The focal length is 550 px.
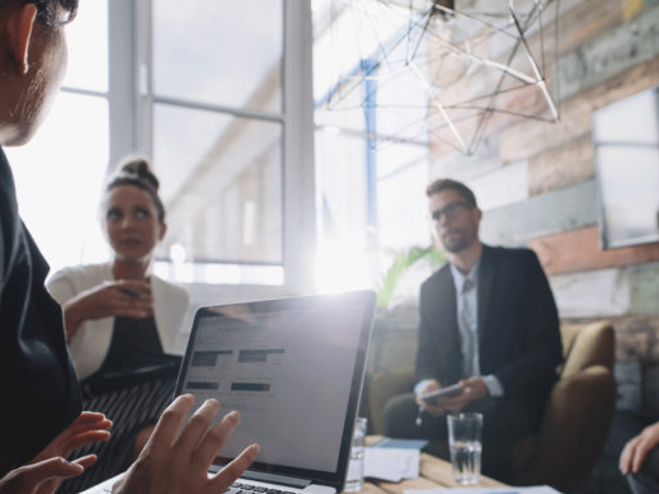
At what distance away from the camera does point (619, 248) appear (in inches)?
102

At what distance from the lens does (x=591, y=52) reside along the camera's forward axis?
9.17 feet

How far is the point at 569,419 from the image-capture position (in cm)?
202

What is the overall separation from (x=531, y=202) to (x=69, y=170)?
2.41 meters

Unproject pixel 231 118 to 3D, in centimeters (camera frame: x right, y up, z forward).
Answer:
(-54, 71, 303)

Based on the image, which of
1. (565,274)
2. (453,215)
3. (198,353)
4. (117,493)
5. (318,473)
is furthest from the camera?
(565,274)

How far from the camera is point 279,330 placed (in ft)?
2.94

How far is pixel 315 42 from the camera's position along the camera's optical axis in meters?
3.25

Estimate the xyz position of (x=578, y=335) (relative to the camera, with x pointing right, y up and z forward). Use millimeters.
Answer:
(1097, -393, 2509)

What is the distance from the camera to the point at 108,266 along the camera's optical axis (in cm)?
219

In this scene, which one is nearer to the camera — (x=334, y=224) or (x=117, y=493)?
(x=117, y=493)

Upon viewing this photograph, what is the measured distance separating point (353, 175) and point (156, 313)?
2342 millimetres

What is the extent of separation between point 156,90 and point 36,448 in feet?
8.37

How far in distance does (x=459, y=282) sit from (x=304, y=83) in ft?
4.79

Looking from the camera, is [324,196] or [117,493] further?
[324,196]

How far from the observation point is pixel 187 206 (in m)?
2.83

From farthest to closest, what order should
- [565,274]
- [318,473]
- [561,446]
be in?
1. [565,274]
2. [561,446]
3. [318,473]

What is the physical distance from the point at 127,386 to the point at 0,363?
1.36 m

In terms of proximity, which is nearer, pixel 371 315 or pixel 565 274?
pixel 371 315

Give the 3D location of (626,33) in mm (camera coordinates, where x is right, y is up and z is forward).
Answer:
(1359, 979, 2623)

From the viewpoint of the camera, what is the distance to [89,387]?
5.51 feet

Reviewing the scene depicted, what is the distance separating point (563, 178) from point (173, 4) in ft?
7.24

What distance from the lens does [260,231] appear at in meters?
3.06
